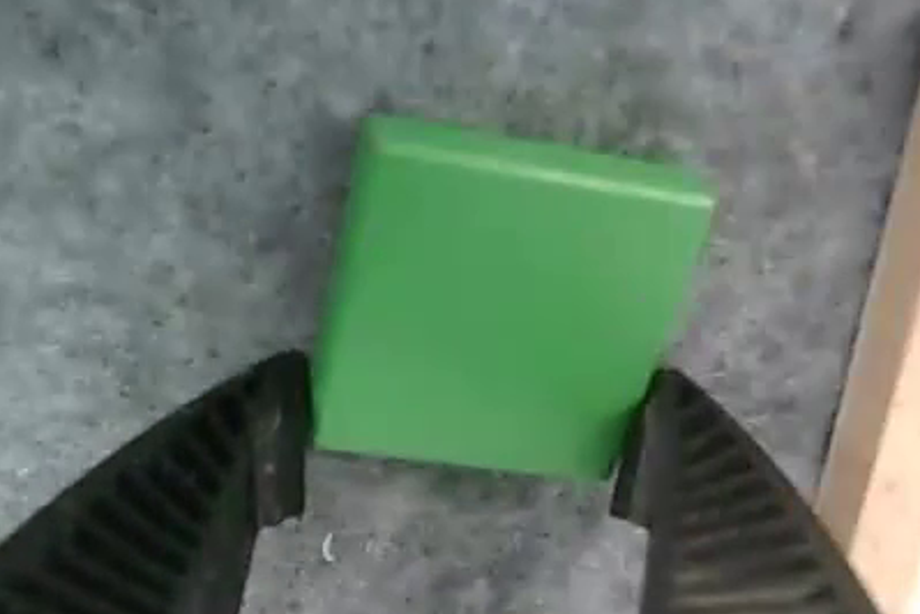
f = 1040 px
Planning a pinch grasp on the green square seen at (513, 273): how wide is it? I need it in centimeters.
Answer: The green square seen at (513, 273): about 4 cm.
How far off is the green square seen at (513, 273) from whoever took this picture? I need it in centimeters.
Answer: 10 cm from the camera.
